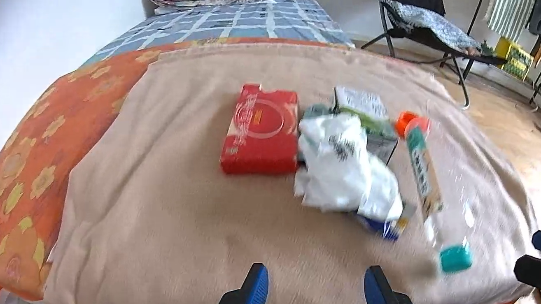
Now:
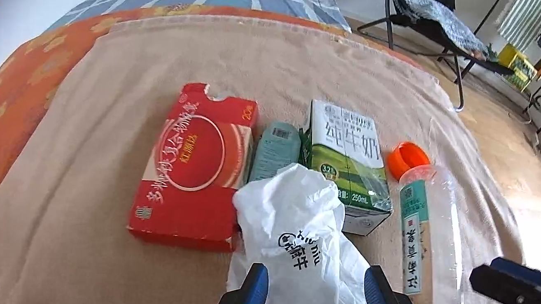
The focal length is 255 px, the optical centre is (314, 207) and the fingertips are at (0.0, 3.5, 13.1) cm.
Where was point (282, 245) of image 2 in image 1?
[331, 143]
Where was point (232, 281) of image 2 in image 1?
[298, 188]
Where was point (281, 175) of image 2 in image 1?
[324, 117]
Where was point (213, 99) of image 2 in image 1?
[267, 91]
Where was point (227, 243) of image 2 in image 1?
[294, 161]
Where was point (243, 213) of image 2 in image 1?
[305, 131]
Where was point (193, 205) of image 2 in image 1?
[267, 144]
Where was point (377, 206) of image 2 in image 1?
[387, 136]
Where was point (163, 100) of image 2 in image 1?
[227, 96]
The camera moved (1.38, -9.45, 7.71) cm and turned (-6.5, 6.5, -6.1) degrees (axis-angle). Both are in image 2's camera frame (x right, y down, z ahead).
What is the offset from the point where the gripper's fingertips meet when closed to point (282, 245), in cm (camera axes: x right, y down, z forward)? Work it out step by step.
Same point in image 1: (331, 143)
Lens distortion: small
With the camera's turn undone = (331, 143) rotated by (6.5, -6.5, 6.1) degrees = (311, 112)
Parallax in y = 112 - 245 = -133 px
Pixels from centre = 112 - 207 = -95 px
Depth = (focal length * move down - pixels from centre * move ahead) / parallax = (255 * (-9.45) - (-95) * 7.71) / (-133) = (-2409.75 - (-732.45)) / (-133) = -1677.3 / (-133) = 12.6 cm
Right of the camera = (x - centre x) * depth / focal length = (282 - 314) * 12.6 / 255 = -1.6 cm
Down from the camera = (y - centre y) * depth / focal length = (245 - 207) * 12.6 / 255 = 1.9 cm
From the fingertips = (right, down, depth) - fingertips = (-1.6, 1.9, 12.6) - (0.0, 3.5, 13.1) = (-1.6, -1.6, -0.5) cm
Would the fingertips close on that exact spot? maybe
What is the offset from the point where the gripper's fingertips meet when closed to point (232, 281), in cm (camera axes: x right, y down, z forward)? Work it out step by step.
Same point in image 1: (298, 188)
Lens distortion: small
With the camera's turn undone = (298, 188) rotated by (6.5, -6.5, 6.1) degrees = (272, 155)
Parallax in y = 155 - 281 = -126 px
Pixels from centre = 155 - 207 = -52 px
Depth = (focal length * move down - pixels from centre * move ahead) / parallax = (255 * (-9.45) - (-52) * 7.71) / (-126) = (-2409.75 - (-400.92)) / (-126) = -2008.83 / (-126) = 15.9 cm
Right of the camera ≈ -5.5 cm
Down from the camera ≈ 5.0 cm
From the fingertips = (right, down, depth) - fingertips = (-5.5, 5.0, 15.9) - (0.0, 3.5, 13.1) = (-5.5, 1.5, 2.8) cm
Would the fingertips close on that exact spot? no
